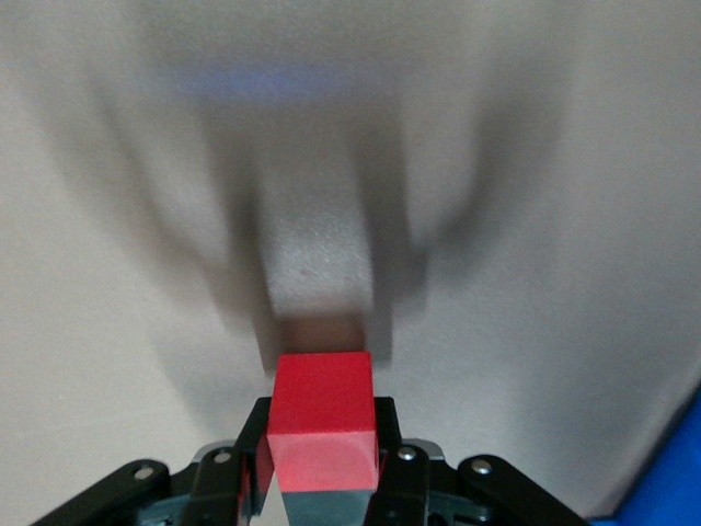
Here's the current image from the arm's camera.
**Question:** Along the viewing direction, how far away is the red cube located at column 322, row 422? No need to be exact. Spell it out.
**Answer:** Five inches.

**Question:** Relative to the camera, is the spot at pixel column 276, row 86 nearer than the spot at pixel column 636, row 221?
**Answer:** Yes.

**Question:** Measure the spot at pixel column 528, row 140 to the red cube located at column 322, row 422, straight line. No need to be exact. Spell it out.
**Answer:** Four inches.

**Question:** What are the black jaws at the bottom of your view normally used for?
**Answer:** They are used for gripping and holding objects.

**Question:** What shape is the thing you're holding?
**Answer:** A block with square edges

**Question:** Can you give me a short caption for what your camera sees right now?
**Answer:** A black robot gripper holds a red block over a pale surface marked with soft shadows.

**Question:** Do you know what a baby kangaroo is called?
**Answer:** A joey

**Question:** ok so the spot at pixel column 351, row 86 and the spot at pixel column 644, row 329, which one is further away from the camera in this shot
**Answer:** The spot at pixel column 644, row 329.

